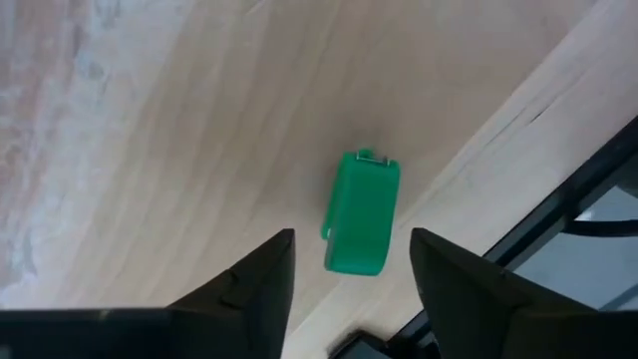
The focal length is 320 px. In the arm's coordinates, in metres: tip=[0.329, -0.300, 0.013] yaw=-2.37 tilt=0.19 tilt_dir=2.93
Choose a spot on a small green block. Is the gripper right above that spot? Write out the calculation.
Small green block: pixel (361, 211)
Going straight down, the gripper lands at: (351, 239)
Gap right in the picture ≈ 0.001 m
Gap up in the picture ≈ 0.014 m
Picture right, in the arm's axes = (cos(yaw), sin(yaw)) = (cos(-2.37), sin(-2.37)) = (-0.717, -0.697)
Picture up, in the arm's axes = (-sin(yaw), cos(yaw)) = (0.697, -0.717)
Move = gap right × picture right + gap up × picture up = 0.001 × (-0.717, -0.697) + 0.014 × (0.697, -0.717) = (0.009, -0.011) m
Target = tip + move = (0.329, -0.300) + (0.009, -0.011) = (0.338, -0.311) m
Length of the move = √(0.009² + (-0.011)²) = 0.014 m
Lined up (within 0.02 m)? 0.014 < 0.02, so yes
